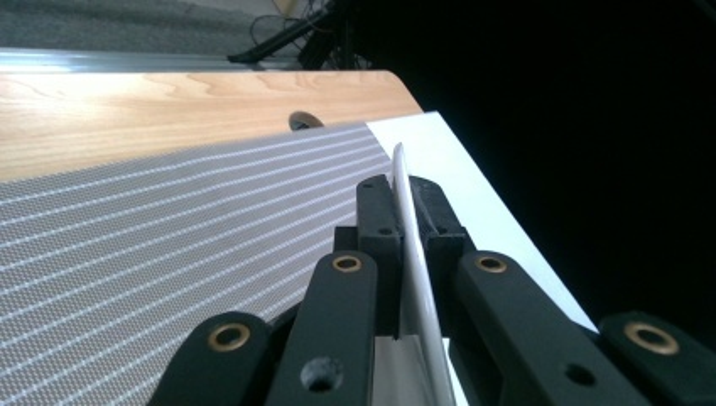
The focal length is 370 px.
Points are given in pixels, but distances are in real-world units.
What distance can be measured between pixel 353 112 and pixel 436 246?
1.389 feet

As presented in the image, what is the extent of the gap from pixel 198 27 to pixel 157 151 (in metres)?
1.313

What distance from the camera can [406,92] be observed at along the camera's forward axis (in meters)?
0.598

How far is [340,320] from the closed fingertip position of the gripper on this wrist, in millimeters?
57

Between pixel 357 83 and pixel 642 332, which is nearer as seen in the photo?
pixel 642 332

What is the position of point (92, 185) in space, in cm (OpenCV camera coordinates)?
(-16.7, -1.1, 22.9)

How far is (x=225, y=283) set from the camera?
0.250 metres

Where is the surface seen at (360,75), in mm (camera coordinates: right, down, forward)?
(4, -190, 545)

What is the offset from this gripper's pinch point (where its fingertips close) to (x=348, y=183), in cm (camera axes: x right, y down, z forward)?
(-2.0, -2.2, 26.7)

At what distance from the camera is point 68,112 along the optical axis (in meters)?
0.273

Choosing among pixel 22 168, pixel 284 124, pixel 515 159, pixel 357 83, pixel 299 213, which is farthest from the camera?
pixel 515 159

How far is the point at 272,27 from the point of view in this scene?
166.7 centimetres

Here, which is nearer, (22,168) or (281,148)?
(22,168)

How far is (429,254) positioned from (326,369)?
4.0 cm

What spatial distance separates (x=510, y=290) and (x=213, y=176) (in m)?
0.267

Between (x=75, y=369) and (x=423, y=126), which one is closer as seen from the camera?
(x=75, y=369)

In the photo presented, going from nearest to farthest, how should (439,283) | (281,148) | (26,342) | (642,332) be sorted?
(642,332) < (439,283) < (26,342) < (281,148)

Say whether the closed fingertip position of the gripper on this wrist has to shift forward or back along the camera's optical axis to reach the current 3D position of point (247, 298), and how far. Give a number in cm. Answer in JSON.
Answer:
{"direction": "forward", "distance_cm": 14.5}

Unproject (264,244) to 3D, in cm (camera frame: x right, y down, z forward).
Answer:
(-7.3, 3.2, 28.7)

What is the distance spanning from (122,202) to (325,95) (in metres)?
0.294

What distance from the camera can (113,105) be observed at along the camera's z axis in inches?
11.70

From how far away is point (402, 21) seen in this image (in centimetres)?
127.6

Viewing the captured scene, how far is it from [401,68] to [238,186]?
3.784 ft

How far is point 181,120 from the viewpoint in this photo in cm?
32.7

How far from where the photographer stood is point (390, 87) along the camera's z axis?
578 millimetres

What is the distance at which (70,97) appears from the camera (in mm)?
280

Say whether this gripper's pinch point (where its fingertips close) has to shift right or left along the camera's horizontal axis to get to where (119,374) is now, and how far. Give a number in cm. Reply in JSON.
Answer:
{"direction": "left", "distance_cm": 13.6}
